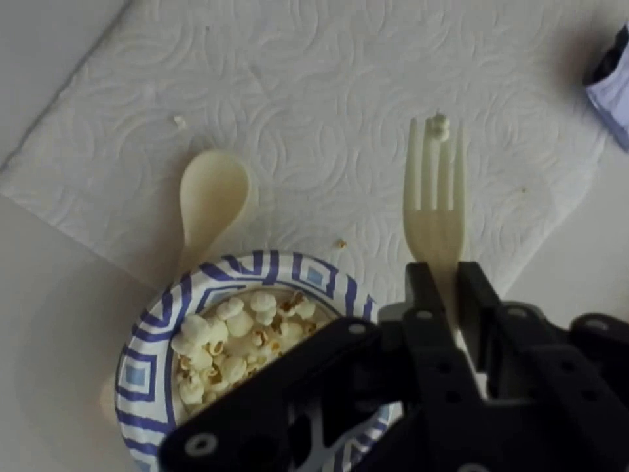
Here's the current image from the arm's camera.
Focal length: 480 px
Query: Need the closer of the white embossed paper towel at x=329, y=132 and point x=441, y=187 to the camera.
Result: Point x=441, y=187
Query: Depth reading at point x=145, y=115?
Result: ~10.5 inches
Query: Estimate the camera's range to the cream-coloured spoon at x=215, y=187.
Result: ~10.7 inches
